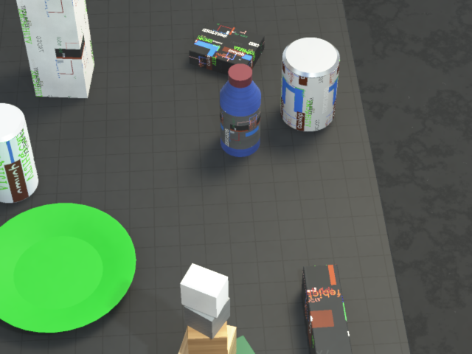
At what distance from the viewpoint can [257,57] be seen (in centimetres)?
153.9

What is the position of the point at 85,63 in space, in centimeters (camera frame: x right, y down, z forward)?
(-20.4, -15.3, 146.6)

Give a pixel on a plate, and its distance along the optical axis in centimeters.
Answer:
[63, 267], 130.8 centimeters

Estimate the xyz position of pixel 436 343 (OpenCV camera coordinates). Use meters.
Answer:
(0.406, 0.336, 2.190)

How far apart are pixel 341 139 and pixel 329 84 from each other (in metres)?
0.090

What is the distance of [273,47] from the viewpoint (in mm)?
1561

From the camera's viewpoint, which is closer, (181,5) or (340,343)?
(340,343)

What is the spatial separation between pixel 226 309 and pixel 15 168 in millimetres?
368

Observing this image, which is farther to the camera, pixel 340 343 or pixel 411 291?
pixel 411 291

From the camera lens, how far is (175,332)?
125.3 centimetres

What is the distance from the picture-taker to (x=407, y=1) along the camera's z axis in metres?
2.861

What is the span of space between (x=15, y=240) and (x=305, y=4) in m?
0.584

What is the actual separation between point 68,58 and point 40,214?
0.738 feet

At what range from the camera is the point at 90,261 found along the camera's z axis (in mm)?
1314

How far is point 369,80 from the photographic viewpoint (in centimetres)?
267.2

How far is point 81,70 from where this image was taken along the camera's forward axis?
1.455 m

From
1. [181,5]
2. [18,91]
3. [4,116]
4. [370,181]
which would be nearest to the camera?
[4,116]

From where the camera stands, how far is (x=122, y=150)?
143.4 cm

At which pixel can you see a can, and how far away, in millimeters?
(309,84), 1381 millimeters
